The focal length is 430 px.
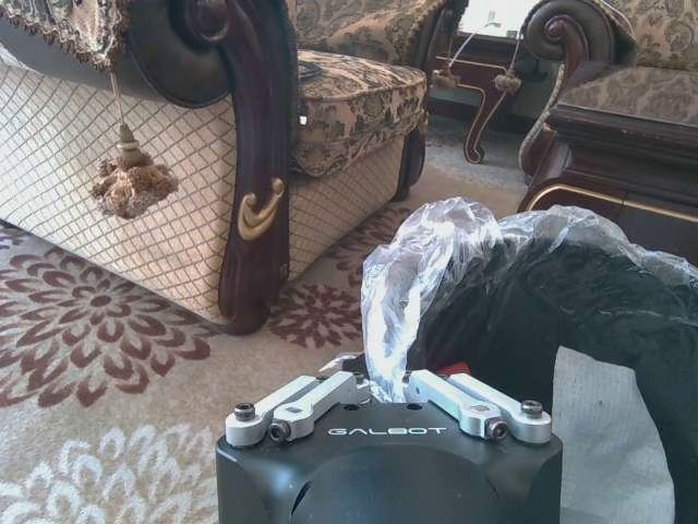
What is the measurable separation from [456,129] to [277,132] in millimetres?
1933

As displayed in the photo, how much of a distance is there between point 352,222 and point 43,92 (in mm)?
727

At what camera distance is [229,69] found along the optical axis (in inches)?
23.41

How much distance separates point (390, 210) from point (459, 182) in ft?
1.449

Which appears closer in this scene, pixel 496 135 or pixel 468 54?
pixel 468 54

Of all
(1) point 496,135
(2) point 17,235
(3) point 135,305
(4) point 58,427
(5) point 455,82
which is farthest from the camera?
(1) point 496,135

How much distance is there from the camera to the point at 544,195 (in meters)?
0.596

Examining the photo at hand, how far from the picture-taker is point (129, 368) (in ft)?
2.540

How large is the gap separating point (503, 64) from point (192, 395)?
65.15 inches

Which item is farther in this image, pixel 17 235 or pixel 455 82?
pixel 455 82

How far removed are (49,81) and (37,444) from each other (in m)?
0.620

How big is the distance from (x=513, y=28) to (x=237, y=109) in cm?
146.2

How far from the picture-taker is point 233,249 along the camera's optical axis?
0.739 metres

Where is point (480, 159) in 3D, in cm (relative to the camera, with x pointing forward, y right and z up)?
(195.3, 59.3, 49.0)

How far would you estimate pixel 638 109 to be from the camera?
52.8 cm

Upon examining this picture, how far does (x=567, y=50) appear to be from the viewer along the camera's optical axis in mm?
1511

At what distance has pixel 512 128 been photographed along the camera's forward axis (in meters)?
2.492

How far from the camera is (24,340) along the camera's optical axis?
0.806 m

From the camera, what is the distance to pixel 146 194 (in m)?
0.516

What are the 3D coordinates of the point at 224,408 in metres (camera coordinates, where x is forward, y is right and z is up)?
(0.720, -0.212, -0.238)

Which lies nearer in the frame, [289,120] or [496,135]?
[289,120]

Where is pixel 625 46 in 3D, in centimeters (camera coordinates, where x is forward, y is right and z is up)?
(149.0, 96.4, 77.4)

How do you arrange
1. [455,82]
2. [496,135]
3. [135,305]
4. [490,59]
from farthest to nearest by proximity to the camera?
1. [496,135]
2. [490,59]
3. [455,82]
4. [135,305]
